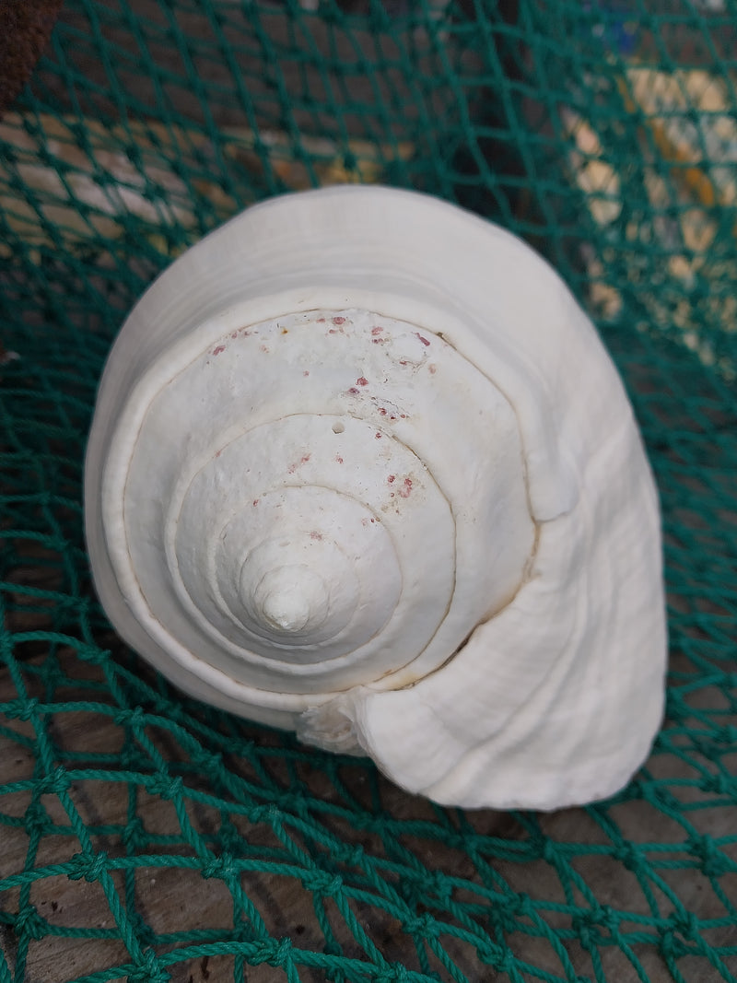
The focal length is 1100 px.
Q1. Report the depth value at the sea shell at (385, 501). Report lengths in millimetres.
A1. 225 millimetres

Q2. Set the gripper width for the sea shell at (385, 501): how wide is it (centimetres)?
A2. 11.9 centimetres

